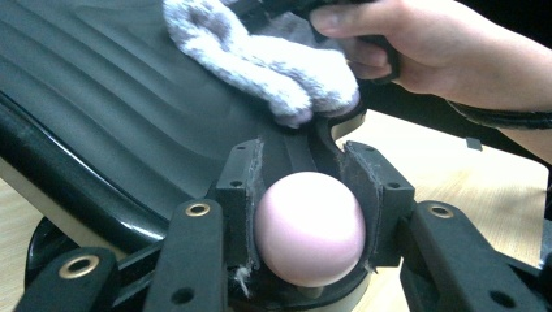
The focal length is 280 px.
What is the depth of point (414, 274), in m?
0.068
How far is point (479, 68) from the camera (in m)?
0.202
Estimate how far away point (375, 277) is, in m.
0.223
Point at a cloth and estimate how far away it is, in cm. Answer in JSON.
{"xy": [296, 74], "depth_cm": 19.2}
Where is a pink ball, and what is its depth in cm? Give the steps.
Location: (309, 219)
Edge pixels: (254, 229), (363, 229)
Apparent size = 363 - 254 = 109 px
Real size: about 3.2 cm
Depth = focal length * real size / apparent size = 280 * 3.2 / 109 = 8.2 cm
